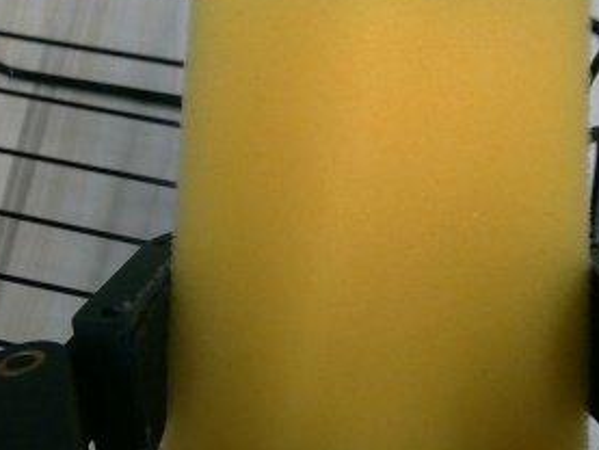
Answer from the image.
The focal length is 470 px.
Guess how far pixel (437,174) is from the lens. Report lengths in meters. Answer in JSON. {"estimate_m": 0.069}
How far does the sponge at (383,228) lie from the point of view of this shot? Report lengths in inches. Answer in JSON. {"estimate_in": 2.7}
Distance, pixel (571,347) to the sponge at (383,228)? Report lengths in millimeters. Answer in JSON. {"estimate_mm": 37}
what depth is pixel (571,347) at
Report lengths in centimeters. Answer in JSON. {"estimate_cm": 7.3}
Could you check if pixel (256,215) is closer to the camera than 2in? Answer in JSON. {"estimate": false}
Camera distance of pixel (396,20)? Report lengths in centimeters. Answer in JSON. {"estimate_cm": 6.8}
